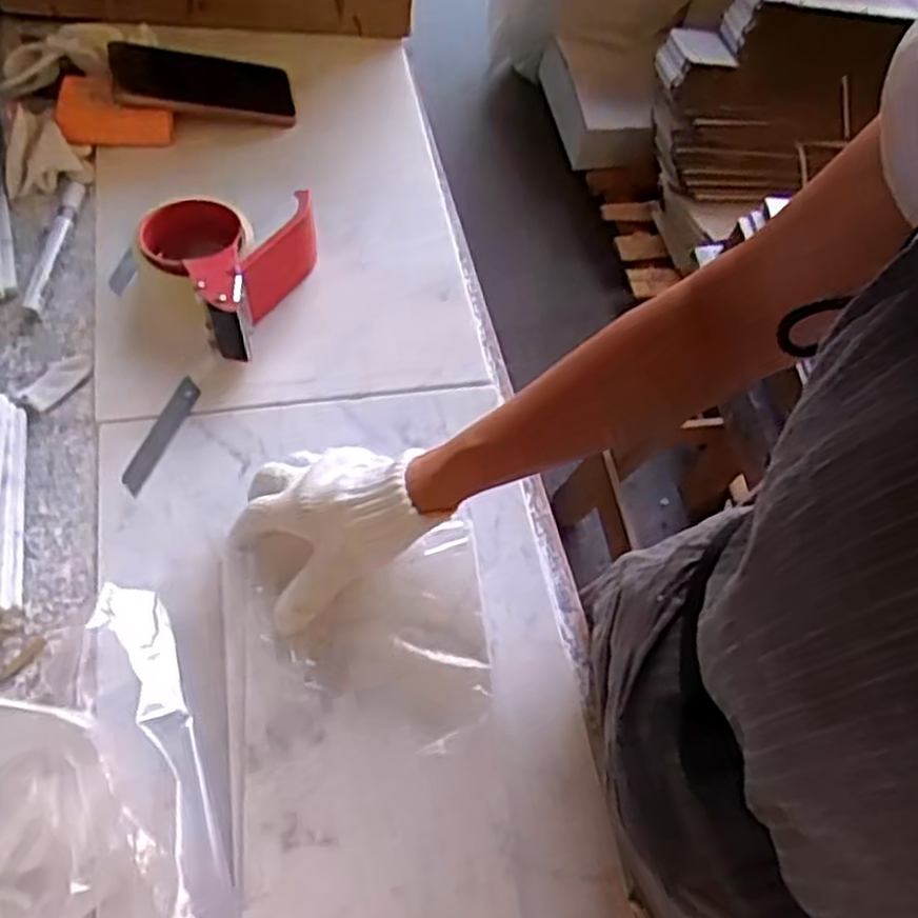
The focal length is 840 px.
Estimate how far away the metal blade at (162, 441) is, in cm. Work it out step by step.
Opposite edges: (194, 382), (127, 489)
Actual span: about 9.1 cm
Apparent span = sqrt((194 - 127)^2 + (489 - 382)^2) = 126 px
Distance from the camera = focal length * actual span / apparent span = 840 * 9.1 / 126 = 60.7 cm
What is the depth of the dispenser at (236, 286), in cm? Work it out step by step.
Opposite edges: (137, 255), (317, 255)
Actual span: about 14.0 cm
Apparent span = 317 - 137 = 180 px
Distance from the camera = focal length * actual span / apparent span = 840 * 14.0 / 180 = 65.3 cm
